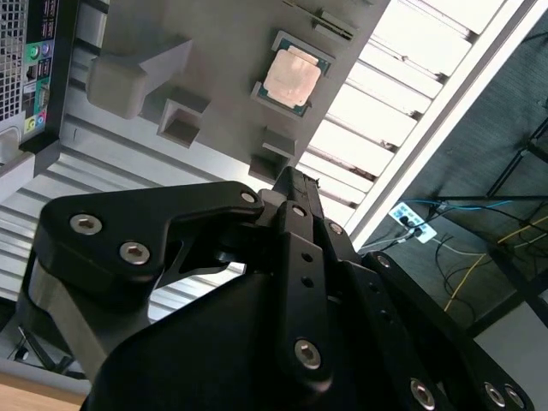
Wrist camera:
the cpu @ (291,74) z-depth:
30.3 cm
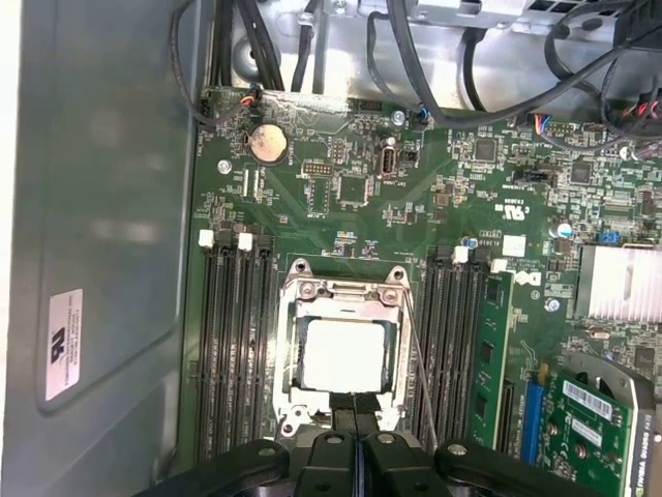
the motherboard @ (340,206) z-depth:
23.4 cm
